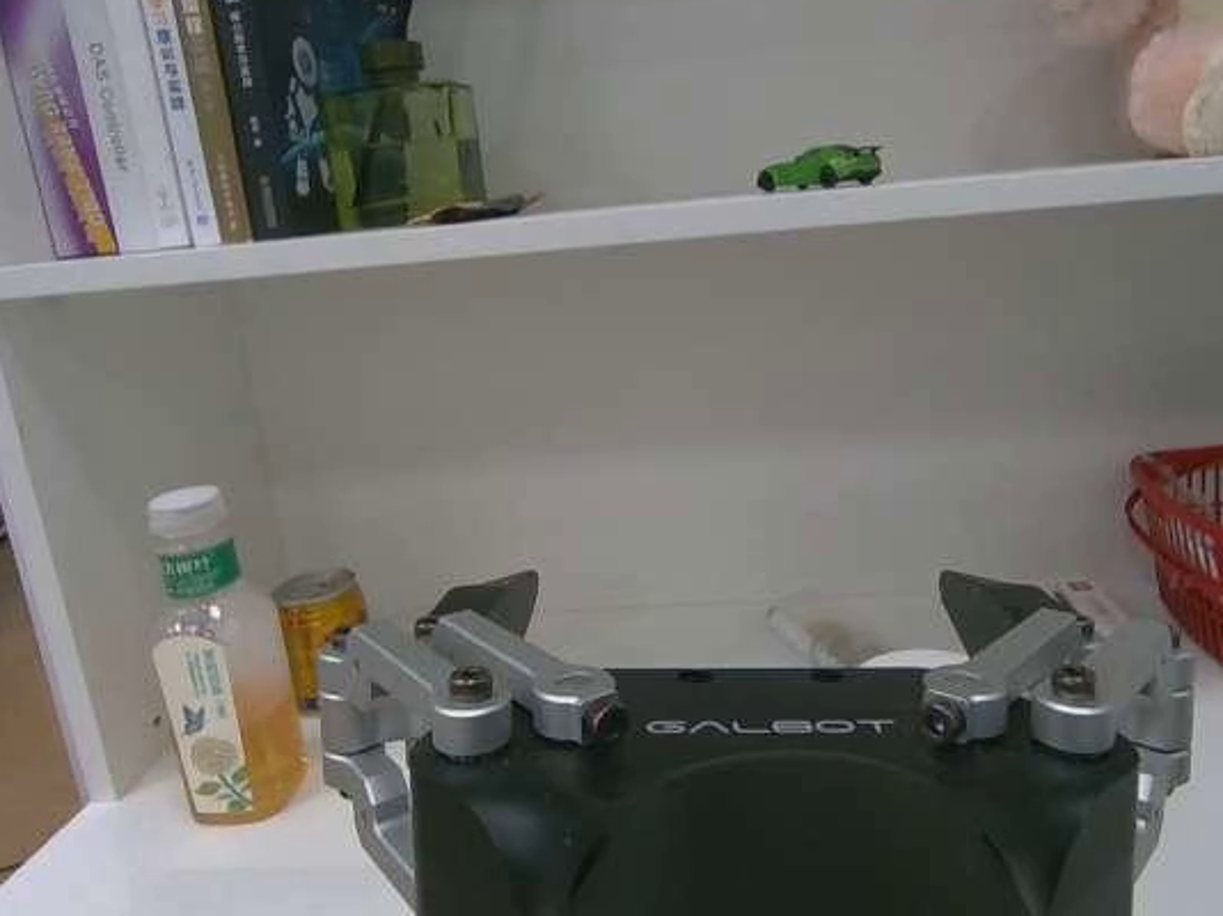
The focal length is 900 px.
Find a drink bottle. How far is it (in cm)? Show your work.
Location: (216, 658)
Edges: (183, 489), (255, 820)
Size in pixels = √((255 - 183)² + (820 - 489)²) = 339 px
Physical size ≈ 20.8 cm
Distance = focal length × physical size / size in pixels = 900 × 20.8 / 339 = 55.2 cm
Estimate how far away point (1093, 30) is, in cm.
54.5
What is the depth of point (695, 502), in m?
0.76
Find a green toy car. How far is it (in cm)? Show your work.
Location: (818, 168)
Edges: (758, 173), (881, 161)
Size in pixels = √((881 - 758)² + (173 - 161)²) = 124 px
Physical size ≈ 7.8 cm
Distance = focal length × physical size / size in pixels = 900 × 7.8 / 124 = 56.6 cm
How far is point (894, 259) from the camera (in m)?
0.71
